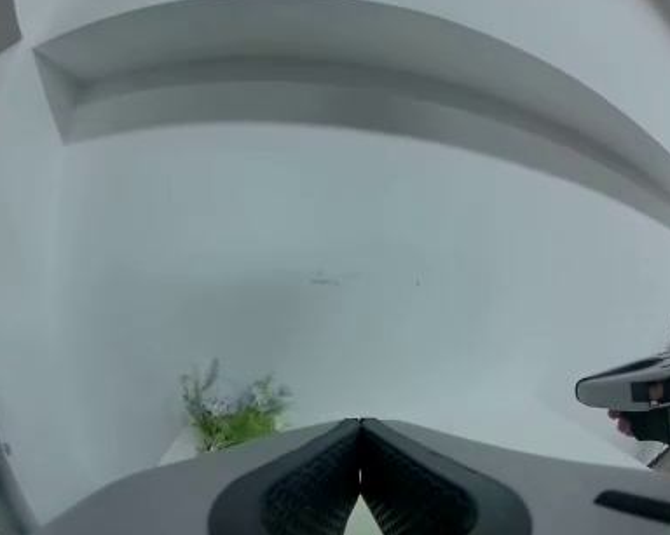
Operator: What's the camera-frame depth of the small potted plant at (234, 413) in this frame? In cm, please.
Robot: 35.1 cm.
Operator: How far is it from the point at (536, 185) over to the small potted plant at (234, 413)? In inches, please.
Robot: 29.8 in.
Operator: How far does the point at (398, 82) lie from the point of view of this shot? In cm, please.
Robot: 46.8 cm.
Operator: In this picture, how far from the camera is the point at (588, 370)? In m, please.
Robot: 0.521 m.
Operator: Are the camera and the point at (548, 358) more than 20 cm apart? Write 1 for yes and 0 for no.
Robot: 1
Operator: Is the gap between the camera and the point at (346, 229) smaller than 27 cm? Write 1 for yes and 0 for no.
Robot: 0
